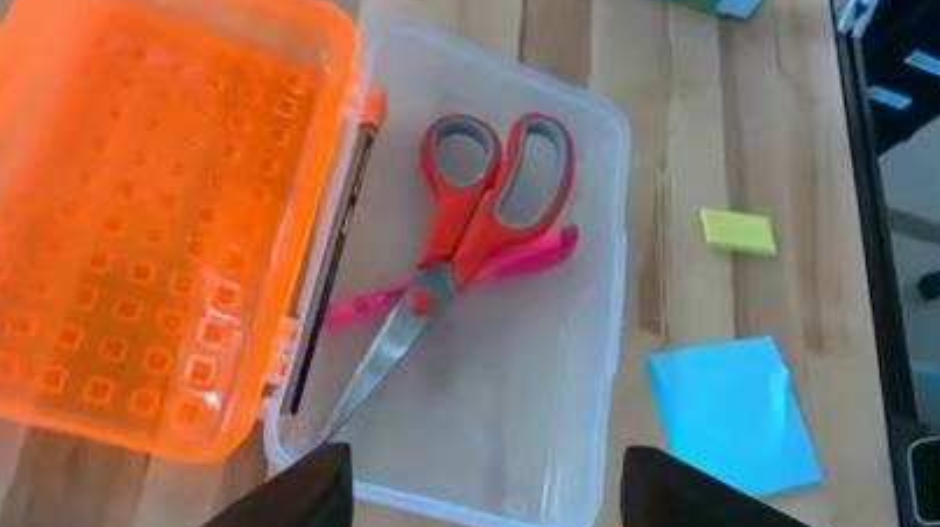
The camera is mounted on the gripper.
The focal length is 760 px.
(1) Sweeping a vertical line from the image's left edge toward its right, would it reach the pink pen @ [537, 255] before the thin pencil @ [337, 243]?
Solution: no
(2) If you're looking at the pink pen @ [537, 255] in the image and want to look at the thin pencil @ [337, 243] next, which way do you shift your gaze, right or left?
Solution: left
